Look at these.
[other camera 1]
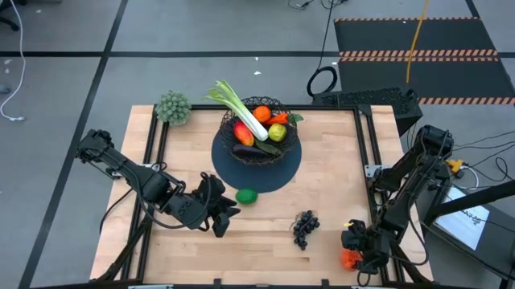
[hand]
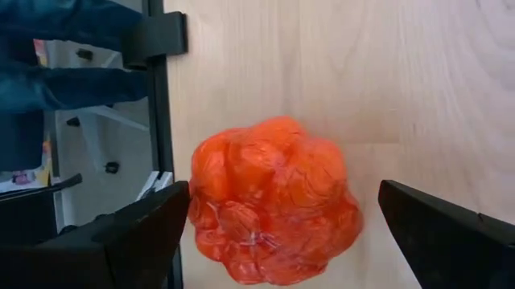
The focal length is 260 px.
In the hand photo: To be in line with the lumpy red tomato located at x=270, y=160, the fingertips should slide 0.6 cm left.
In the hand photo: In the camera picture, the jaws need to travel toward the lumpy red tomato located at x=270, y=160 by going up.
